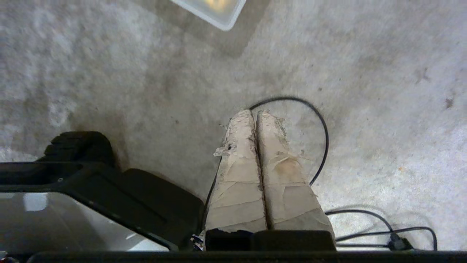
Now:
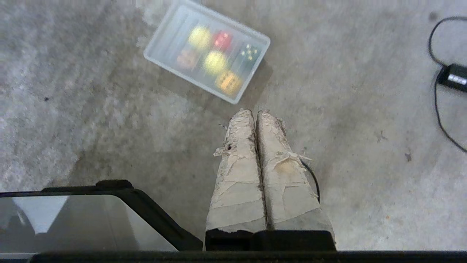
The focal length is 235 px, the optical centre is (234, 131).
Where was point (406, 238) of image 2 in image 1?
[413, 188]
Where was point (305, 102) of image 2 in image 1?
[329, 23]
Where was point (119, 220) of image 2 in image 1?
[75, 219]
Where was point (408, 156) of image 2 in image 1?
[449, 101]
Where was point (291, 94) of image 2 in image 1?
[311, 9]
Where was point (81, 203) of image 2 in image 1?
[16, 203]
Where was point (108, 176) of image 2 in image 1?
[70, 121]
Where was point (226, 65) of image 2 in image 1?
out of view
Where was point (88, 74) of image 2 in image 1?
out of view
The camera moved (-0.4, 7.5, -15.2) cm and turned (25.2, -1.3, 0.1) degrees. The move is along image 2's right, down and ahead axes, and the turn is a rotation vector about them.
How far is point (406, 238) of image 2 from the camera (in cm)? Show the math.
Match in image 1: (413, 188)
Lens distortion: small
With the camera's turn undone = (413, 188) rotated by (-25.2, 1.3, -0.1) degrees = (468, 323)
Parallax in y = 323 - 238 = 85 px
Pixels from centre = 323 - 131 = 192 px
Depth = (focal length * move down - pixels from centre * move ahead) / parallax = (235 * 7.5 - 192 * (-15.2)) / 85 = (1762.5 - (-2918.4)) / 85 = 4680.9 / 85 = 55.1 cm
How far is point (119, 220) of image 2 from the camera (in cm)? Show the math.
Match in image 1: (75, 219)
Lens distortion: small
With the camera's turn undone = (75, 219) rotated by (-25.2, 1.3, -0.1) degrees = (31, 369)
Parallax in y = 369 - 220 = 149 px
Pixels from centre = 369 - 131 = 238 px
Depth = (focal length * move down - pixels from centre * move ahead) / parallax = (235 * 7.5 - 238 * (-15.2)) / 149 = (1762.5 - (-3617.6)) / 149 = 5380.1 / 149 = 36.1 cm
